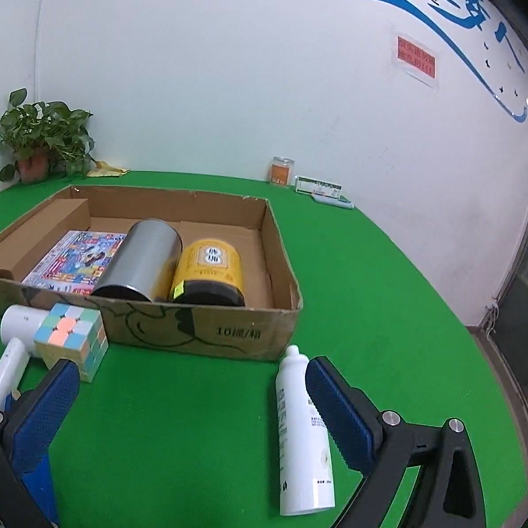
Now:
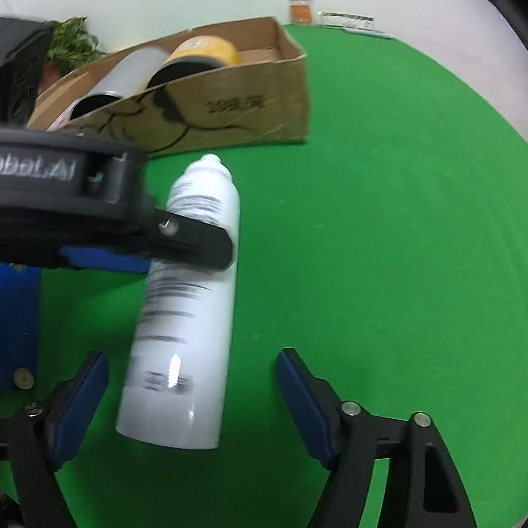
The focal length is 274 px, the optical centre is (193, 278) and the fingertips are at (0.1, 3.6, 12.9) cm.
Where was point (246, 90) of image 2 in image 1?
[252, 326]
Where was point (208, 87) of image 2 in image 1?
[224, 317]
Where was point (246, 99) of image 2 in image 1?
[248, 331]
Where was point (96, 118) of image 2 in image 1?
[118, 306]
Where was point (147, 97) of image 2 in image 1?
[171, 310]
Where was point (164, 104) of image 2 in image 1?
[183, 319]
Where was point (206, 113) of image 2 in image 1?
[213, 333]
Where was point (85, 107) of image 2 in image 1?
[112, 293]
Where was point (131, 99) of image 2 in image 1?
[157, 306]
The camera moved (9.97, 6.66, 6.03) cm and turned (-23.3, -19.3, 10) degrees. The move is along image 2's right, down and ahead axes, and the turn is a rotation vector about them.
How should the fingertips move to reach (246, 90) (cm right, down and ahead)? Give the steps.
In image 1: (252, 326)
Lens distortion: too large to triangulate
Depth by eye ≈ 16.3 cm
Right of the camera ≈ 3.9 cm
Down from the camera ≈ -13.8 cm
Offset = (right, down, depth) − fingertips = (3.9, -13.8, 16.3) − (0.1, 3.6, 12.9) = (3.8, -17.4, 3.4) cm
Would the fingertips close on that exact spot? no
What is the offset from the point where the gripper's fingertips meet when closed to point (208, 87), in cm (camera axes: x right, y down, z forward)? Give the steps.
In image 1: (224, 317)
Lens distortion: large, but it mostly cancels out here
Corrected for the turn = (224, 317) rotated by (23.3, 19.3, -10) degrees = (326, 185)
Shift in x = 326 − 208 = 118 px
Pixels from centre = 326 − 193 = 133 px
Depth = (focal length × move right − pixels from centre × move ahead) ÷ shift = (274 × 9.97 − 133 × 6.03) ÷ 118 = (2731.78 − 801.99) ÷ 118 = 1929.79 ÷ 118 = 16.4 cm
Right of the camera ≈ 1.1 cm
Down from the camera ≈ -14.0 cm
Offset = (right, down, depth) − fingertips = (1.1, -14.0, 16.4) − (0.1, 3.6, 12.9) = (1.0, -17.6, 3.5) cm
Would the fingertips close on that exact spot? no
